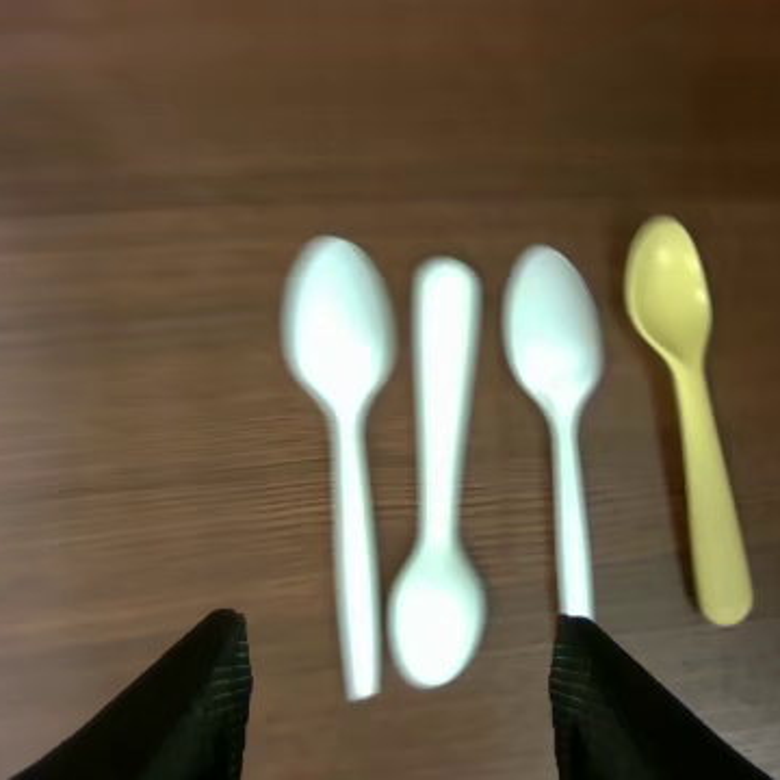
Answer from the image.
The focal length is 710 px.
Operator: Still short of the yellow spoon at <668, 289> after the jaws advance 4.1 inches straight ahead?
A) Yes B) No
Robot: A
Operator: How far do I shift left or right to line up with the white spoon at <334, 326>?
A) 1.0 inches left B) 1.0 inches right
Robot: A
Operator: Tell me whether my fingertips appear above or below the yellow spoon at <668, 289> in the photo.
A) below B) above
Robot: A
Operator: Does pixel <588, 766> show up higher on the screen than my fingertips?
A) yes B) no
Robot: B
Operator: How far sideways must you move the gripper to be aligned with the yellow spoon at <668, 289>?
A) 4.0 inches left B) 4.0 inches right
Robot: B
